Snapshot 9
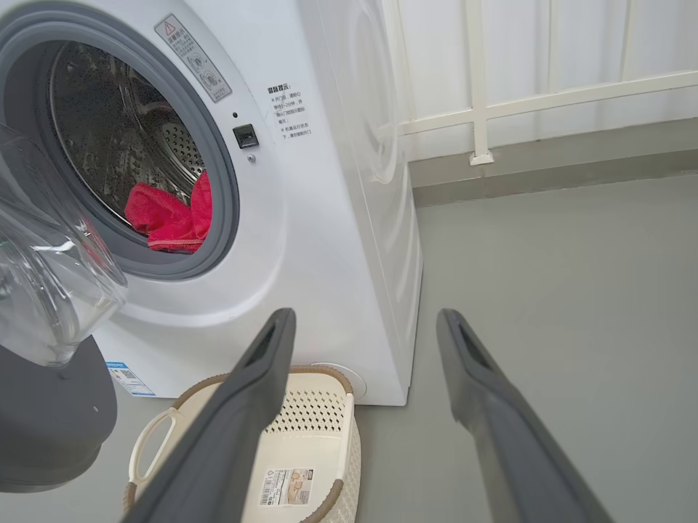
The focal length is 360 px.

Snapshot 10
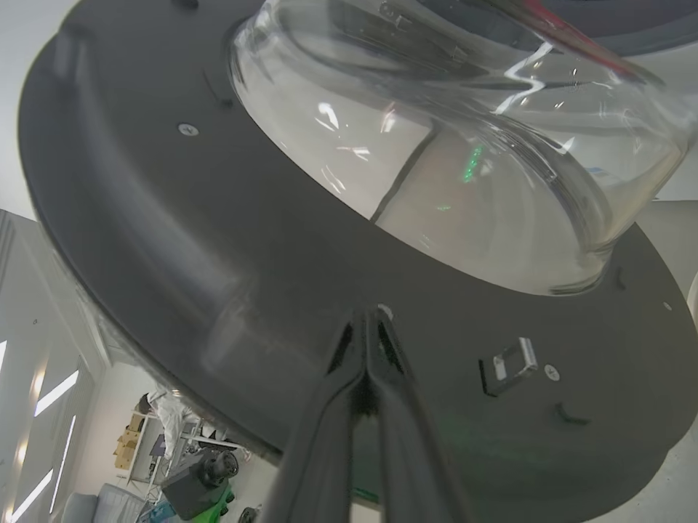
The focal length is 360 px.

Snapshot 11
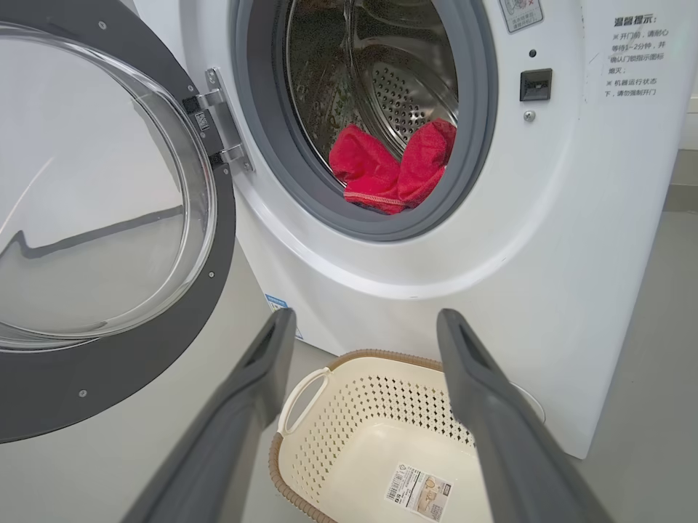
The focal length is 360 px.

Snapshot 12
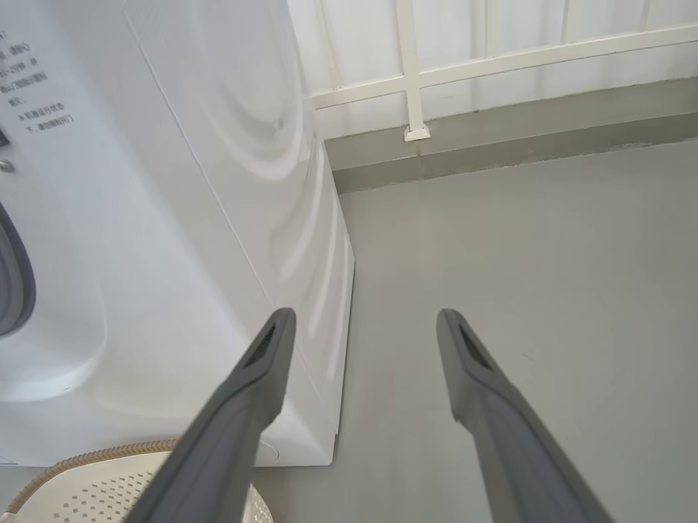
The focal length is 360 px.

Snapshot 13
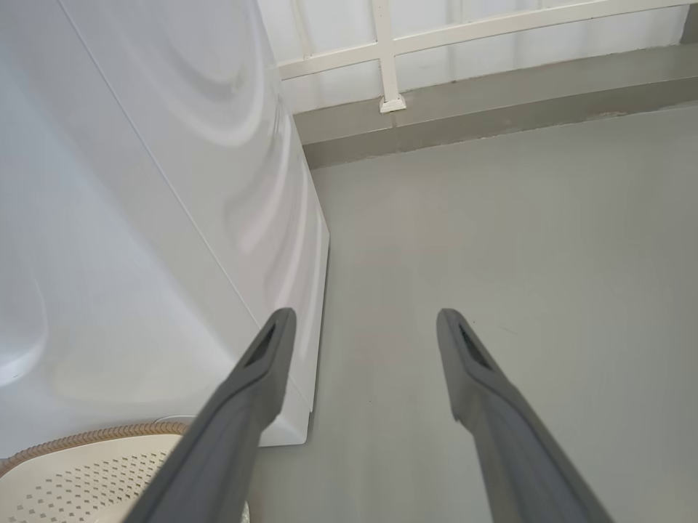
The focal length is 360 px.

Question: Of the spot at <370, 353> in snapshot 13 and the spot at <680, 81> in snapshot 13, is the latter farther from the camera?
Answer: yes

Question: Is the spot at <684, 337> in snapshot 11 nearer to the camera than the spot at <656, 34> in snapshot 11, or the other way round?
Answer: the spot at <656, 34> in snapshot 11

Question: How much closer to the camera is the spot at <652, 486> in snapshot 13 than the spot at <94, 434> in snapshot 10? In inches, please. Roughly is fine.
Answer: 166 in

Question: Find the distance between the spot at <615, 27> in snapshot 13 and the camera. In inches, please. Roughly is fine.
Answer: 43 in

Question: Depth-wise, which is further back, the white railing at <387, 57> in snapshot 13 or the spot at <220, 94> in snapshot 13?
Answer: the white railing at <387, 57> in snapshot 13

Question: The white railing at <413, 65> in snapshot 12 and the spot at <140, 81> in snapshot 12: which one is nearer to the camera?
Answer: the spot at <140, 81> in snapshot 12

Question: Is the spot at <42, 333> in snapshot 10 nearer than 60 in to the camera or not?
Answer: no

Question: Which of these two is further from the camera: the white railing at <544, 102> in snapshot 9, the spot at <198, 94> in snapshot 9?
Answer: the white railing at <544, 102> in snapshot 9

